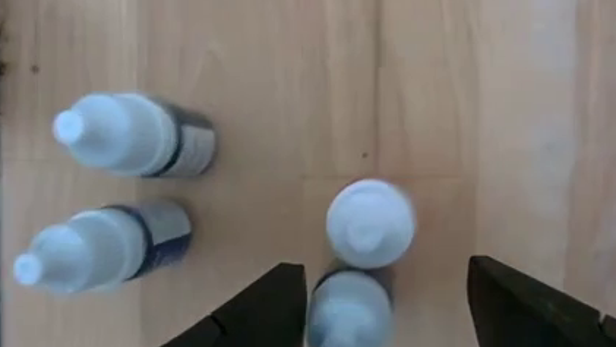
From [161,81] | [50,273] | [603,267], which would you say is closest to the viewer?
[50,273]

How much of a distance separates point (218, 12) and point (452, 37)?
6.3 centimetres

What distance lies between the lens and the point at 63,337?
0.460ft

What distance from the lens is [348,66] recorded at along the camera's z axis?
0.408 ft

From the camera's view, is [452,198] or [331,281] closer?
[331,281]

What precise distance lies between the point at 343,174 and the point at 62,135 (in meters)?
0.065

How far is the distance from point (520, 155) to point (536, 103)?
0.014m

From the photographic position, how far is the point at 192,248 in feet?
0.436

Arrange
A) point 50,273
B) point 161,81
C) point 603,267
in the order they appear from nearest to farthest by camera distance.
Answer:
point 50,273 < point 603,267 < point 161,81

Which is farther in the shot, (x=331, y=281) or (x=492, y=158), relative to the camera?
(x=492, y=158)

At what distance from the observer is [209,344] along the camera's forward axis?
65mm

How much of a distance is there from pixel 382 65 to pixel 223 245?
0.065 metres

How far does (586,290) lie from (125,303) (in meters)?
0.125

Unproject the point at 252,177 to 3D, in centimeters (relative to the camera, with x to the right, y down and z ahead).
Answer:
(-1.5, 0.1, 12.9)

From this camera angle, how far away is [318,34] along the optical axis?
4.96 inches

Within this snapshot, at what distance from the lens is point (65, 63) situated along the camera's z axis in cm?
14.0

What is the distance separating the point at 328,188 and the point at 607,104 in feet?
0.240

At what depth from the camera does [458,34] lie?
0.390 ft

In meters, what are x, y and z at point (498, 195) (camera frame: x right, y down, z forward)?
(0.049, 0.006, 0.117)

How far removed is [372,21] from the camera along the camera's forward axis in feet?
0.404

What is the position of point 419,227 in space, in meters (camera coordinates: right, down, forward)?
(0.029, 0.014, 0.121)

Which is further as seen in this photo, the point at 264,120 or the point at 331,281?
the point at 264,120

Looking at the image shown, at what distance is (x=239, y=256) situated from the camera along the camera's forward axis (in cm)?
13.0
